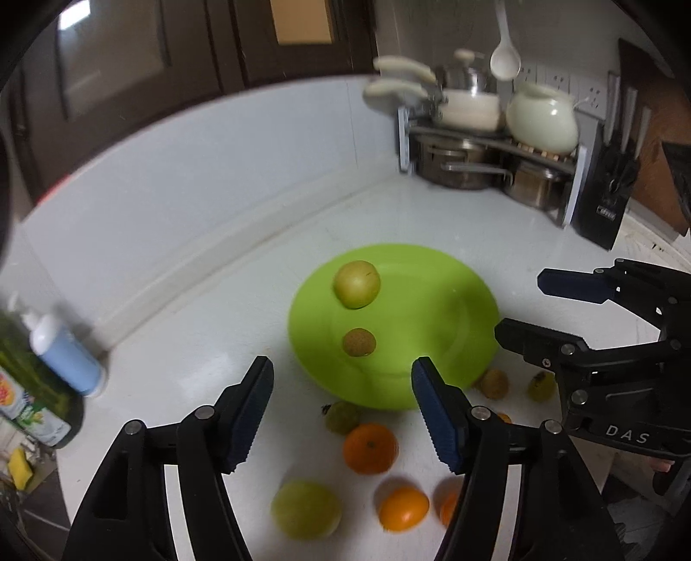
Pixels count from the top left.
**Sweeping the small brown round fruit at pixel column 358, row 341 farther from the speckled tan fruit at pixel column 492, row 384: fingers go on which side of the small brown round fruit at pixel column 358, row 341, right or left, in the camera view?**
Right

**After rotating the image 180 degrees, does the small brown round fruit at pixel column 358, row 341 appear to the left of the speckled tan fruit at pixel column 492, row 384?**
No

